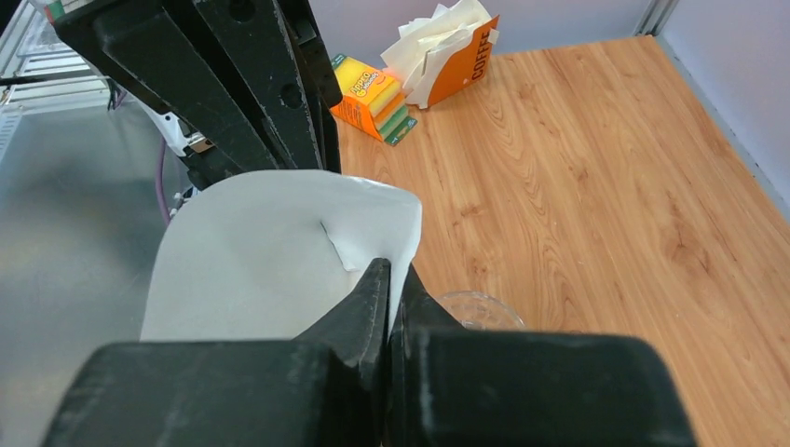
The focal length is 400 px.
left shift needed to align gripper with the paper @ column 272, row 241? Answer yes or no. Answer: Yes.
